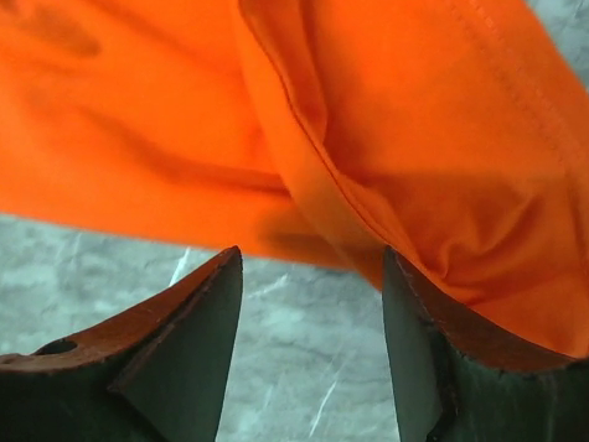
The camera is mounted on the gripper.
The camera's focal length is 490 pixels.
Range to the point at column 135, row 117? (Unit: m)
The depth is 0.171 m.

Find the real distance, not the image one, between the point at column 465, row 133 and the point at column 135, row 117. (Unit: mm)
Around 111 mm.

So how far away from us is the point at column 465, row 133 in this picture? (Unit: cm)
Roughly 15.0 cm from the viewpoint.

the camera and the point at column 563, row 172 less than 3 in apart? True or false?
False.

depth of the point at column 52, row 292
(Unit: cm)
20.9 cm or so.

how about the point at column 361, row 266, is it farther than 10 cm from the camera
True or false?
True.

